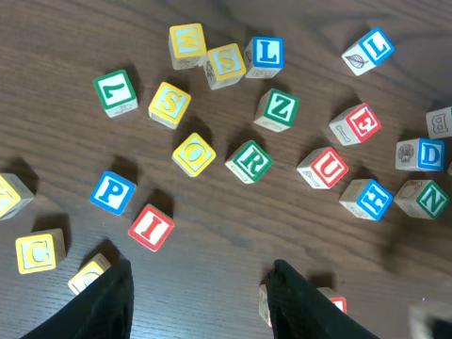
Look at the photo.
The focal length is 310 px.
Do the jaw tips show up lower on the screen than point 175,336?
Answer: No.
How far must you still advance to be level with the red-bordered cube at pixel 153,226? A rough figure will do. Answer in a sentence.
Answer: The axial distance from the jaws to the red-bordered cube at pixel 153,226 is 147 millimeters.
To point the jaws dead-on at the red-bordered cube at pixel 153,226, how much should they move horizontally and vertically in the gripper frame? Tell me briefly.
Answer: It's 39 millimeters left and 89 millimeters down.
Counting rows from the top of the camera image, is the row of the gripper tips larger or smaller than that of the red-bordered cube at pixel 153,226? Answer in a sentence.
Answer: The row number is larger for the gripper tips.
